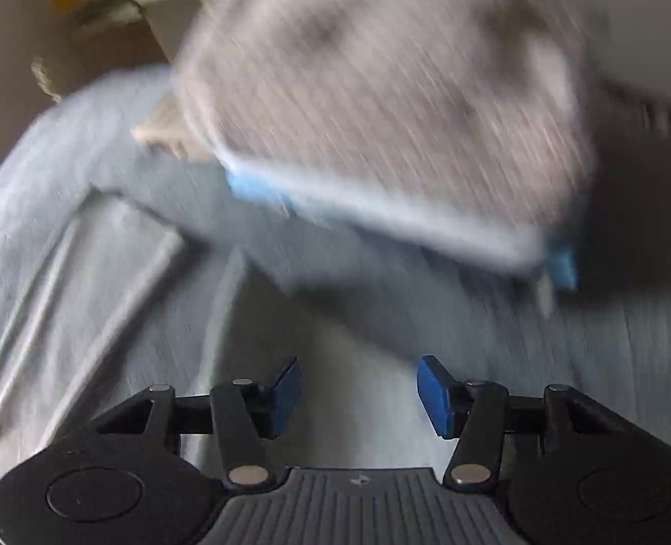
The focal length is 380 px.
What's the distance from my viewpoint to point (83,337)? Give it in millimeters.
=> 294 mm
Distance, point (439,258) to point (100,211)? Give it in millimeters.
=> 374 mm
the depth at point (487,358)? Give it in millimeters.
=> 229 mm
Check whether the distance from the camera to point (439,258) is below 600 mm. Yes or no?
=> yes
Roughly how far is point (168,296) from point (83,337) in the actual scene? Give it in millimeters.
=> 100 mm
Let me know the depth of point (168,296). Give it in millimeters.
=> 302 mm
How far is point (100,211) beyond point (275,492) as seen from the camera? Give it in millimeters.
=> 329 mm
